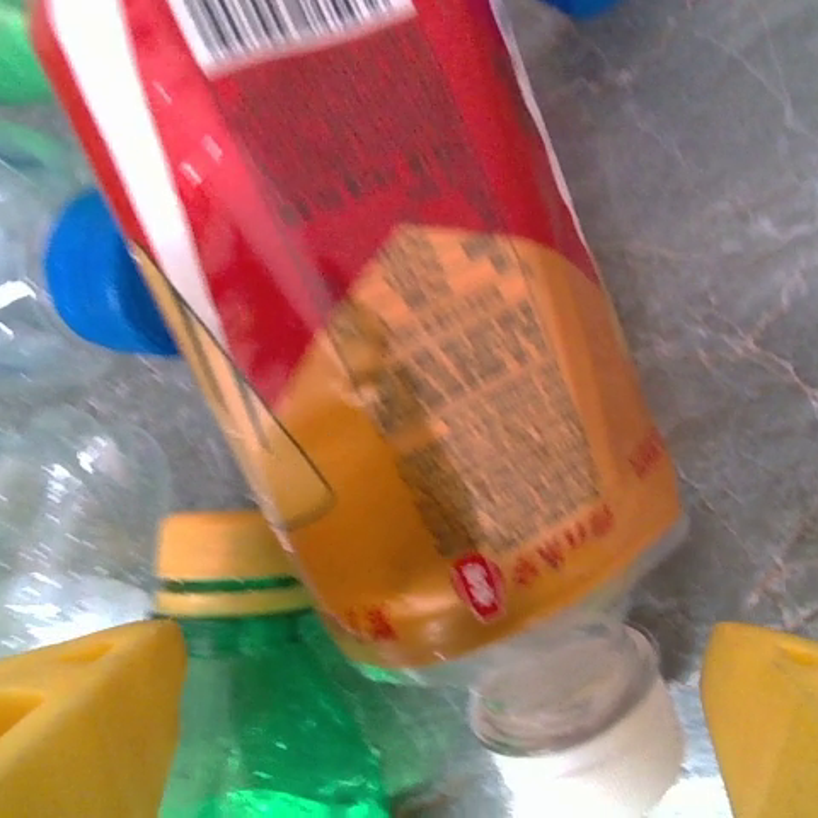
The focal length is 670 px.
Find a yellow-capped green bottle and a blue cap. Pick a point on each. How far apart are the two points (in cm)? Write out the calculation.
Yellow-capped green bottle: pixel (271, 742), depth ~ 12.1 cm
Blue cap: pixel (101, 297), depth ~ 11.2 cm
Difference across the image ~ 8.4 cm
Depth difference = 12.1 - 11.2 = 0.9 cm
Straight-line distance = sqrt(difference across the image**2 + depth difference**2) = sqrt(8.4**2 + 0.9**2) = 8.4 cm
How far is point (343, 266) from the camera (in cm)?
7.0
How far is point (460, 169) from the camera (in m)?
0.07
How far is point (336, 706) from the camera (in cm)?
13.5
